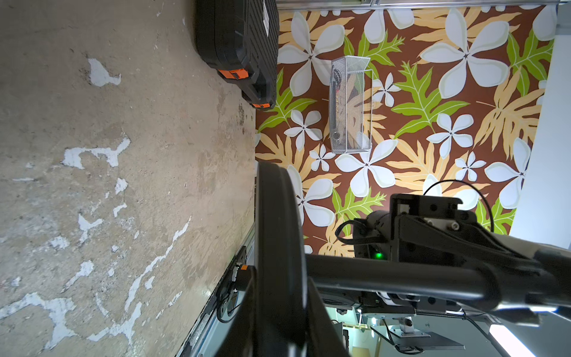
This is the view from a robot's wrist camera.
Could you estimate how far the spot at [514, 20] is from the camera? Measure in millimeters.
626
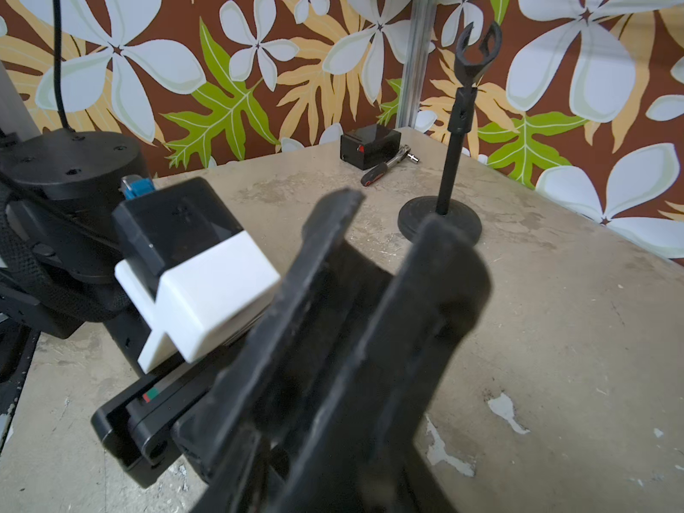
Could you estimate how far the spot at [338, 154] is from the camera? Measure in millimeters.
613
